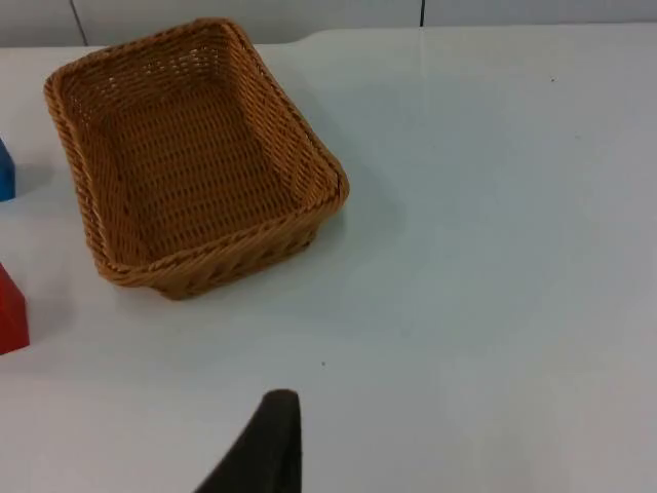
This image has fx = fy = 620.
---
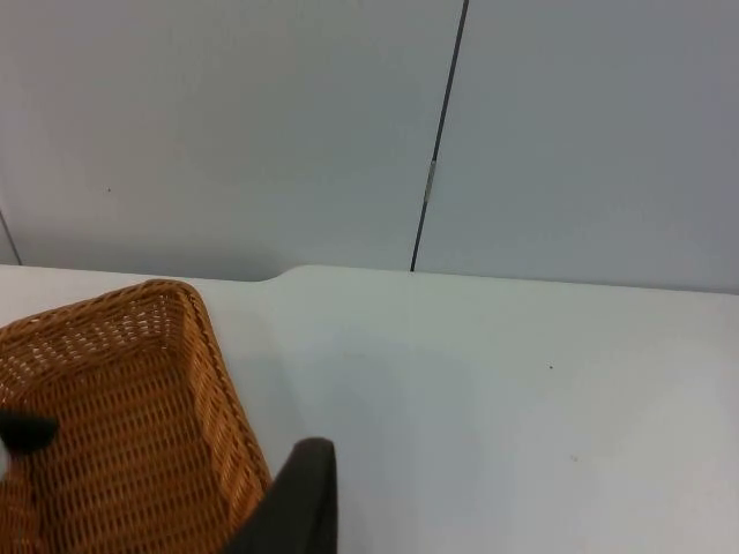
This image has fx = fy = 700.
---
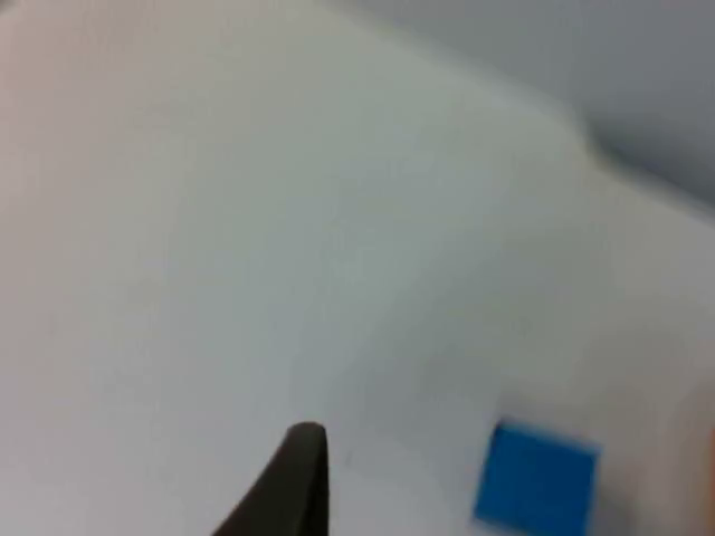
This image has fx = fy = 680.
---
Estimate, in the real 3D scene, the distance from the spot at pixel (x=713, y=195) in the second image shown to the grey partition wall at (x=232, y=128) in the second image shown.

42.9cm

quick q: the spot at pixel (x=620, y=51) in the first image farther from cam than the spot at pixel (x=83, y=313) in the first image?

yes

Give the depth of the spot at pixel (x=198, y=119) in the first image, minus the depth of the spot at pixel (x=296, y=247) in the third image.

21.3cm

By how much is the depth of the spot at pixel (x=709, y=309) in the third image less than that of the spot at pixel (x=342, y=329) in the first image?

9.6cm

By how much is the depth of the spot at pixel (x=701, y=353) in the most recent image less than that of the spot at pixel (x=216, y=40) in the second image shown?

16.7cm

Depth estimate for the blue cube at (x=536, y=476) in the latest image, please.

29.5cm

